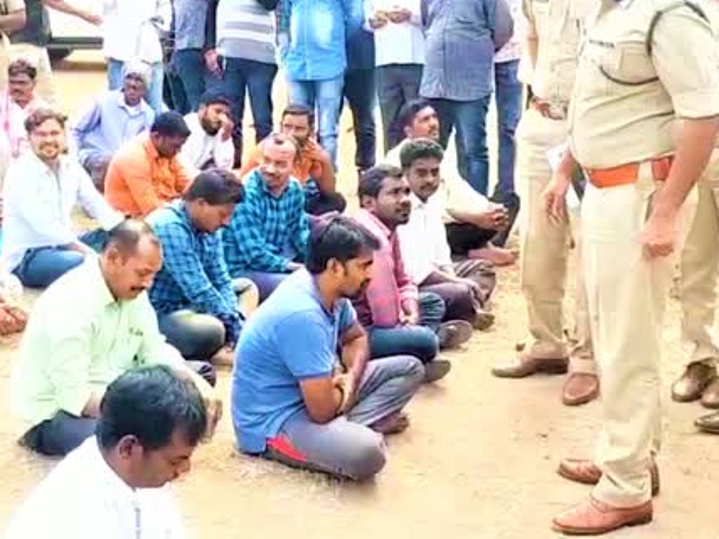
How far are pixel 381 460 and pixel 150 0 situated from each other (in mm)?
5488

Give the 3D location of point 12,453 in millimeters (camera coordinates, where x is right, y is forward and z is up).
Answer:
(-1255, 4570, -667)

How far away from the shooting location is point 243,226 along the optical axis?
19.8 feet

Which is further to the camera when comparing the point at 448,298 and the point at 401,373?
the point at 448,298

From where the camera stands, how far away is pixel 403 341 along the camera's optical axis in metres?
5.11

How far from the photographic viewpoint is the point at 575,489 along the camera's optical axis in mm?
4336

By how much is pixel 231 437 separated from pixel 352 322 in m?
0.63

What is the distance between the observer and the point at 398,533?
4.03m

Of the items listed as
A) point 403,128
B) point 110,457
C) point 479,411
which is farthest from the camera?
point 403,128

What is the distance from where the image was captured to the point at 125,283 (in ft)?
13.9

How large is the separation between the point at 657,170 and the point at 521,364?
5.80 feet

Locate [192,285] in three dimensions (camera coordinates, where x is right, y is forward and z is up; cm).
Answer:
(-71, 538, -7)

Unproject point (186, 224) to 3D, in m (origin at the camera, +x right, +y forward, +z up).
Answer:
(-0.73, 5.30, 0.19)

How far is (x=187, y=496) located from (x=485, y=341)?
2.08 metres

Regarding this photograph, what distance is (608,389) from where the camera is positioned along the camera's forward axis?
12.6 feet

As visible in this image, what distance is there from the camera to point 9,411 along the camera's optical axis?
4947 millimetres

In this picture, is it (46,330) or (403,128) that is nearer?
(46,330)

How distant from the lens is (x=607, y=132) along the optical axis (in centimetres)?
380

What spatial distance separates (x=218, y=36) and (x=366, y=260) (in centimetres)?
462

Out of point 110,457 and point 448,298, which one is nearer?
point 110,457

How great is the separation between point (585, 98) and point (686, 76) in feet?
1.17

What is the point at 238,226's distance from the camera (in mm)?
6029

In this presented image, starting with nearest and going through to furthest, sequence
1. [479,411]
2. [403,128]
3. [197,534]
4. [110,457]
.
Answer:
1. [110,457]
2. [197,534]
3. [479,411]
4. [403,128]
